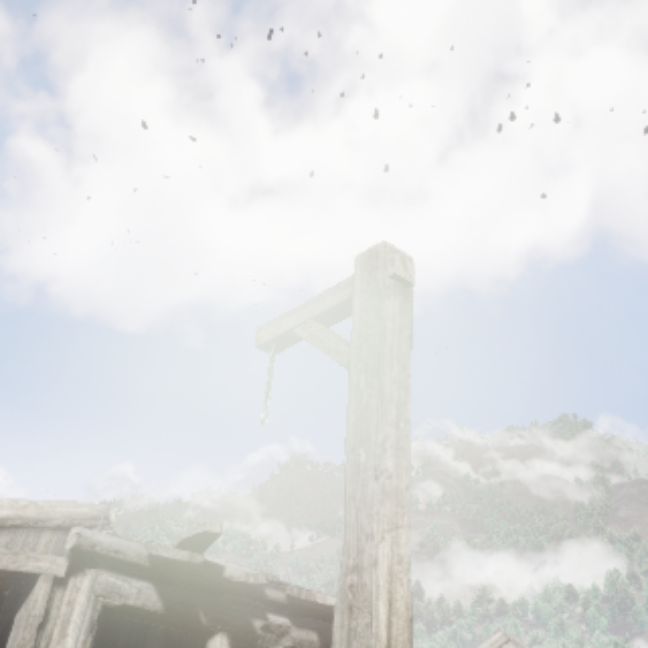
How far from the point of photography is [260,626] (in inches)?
410

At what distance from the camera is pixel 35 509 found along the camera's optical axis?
351 inches

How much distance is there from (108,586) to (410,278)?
22.9ft

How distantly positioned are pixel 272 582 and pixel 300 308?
695 centimetres

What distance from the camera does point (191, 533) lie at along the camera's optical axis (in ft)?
30.5

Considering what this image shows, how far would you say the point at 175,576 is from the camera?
9.70 meters

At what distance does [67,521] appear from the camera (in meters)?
9.15

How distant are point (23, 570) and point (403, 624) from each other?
22.7ft

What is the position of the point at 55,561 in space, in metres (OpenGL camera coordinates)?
(-3.61, -3.16, -8.86)

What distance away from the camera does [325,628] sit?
11275 mm

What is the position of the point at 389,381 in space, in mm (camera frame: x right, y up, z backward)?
(389, -339, -3971)

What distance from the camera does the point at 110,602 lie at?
9032mm

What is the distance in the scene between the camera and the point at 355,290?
14.7 ft

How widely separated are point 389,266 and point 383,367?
0.77m

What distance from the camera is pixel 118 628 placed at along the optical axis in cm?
1117

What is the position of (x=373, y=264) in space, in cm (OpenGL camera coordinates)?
(33, 42, -443)
